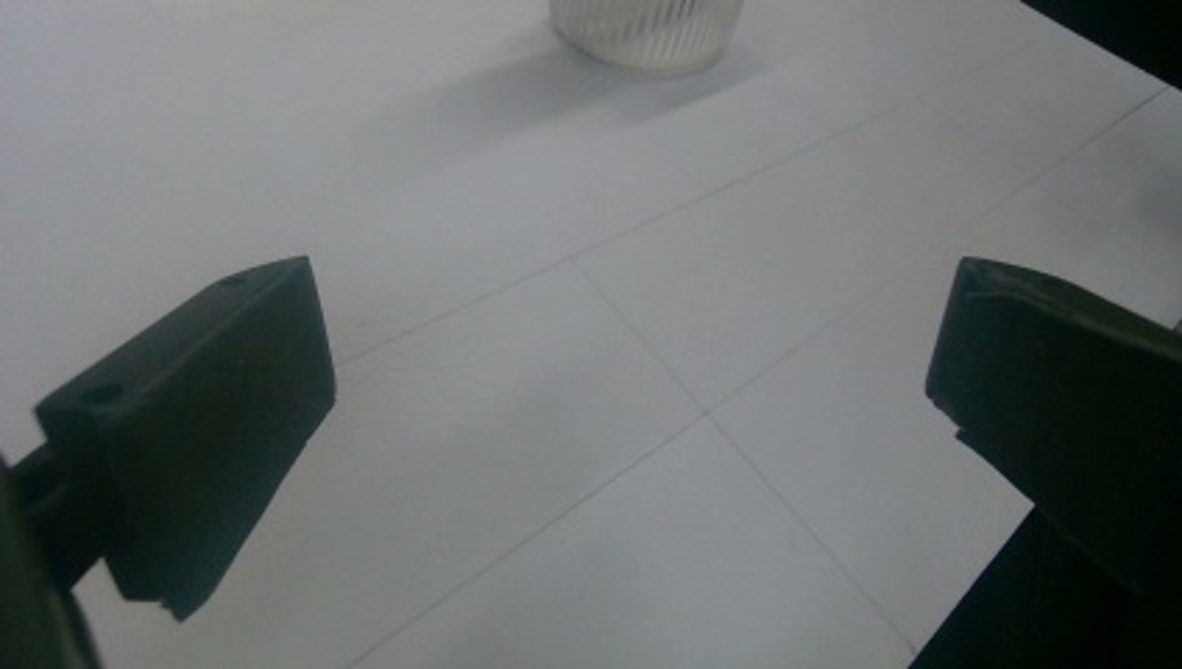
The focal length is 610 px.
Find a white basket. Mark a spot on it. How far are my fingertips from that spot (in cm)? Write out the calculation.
Where the fingertips would meet: pixel (617, 308), depth ≈ 10.8 cm
White basket: pixel (667, 34), depth ≈ 34.8 cm
Forward = object depth − fingertip depth = 34.8 − 10.8 = 24.0 cm
Right of the fingertips ≈ 3.9 cm
Down from the fingertips ≈ -16.8 cm
Distance = √(forward² + right² + down²) = √(24.0² + 3.9² + (-16.8)²) = 29.6 cm
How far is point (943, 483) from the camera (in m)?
0.246
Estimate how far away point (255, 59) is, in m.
0.313
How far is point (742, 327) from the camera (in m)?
0.272
